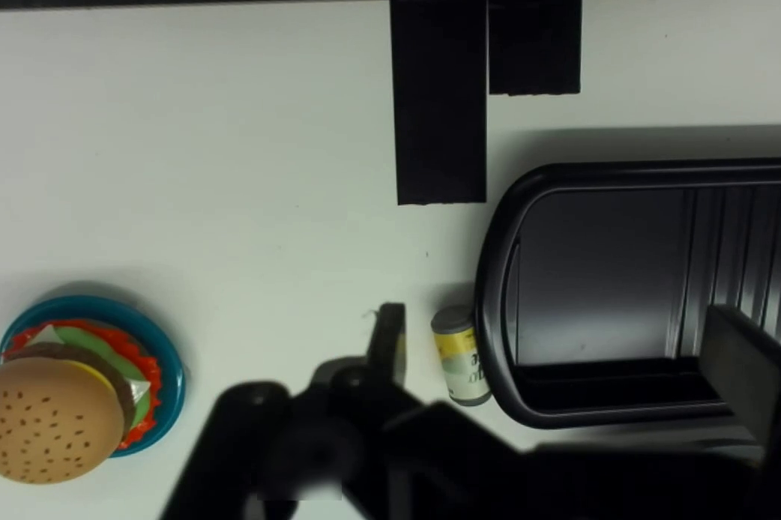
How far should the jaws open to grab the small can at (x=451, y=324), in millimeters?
That'd be about 21 mm.
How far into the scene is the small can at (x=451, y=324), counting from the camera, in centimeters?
Somewhere near 30.6 cm.
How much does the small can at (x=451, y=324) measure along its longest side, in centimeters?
Around 5.8 cm long.
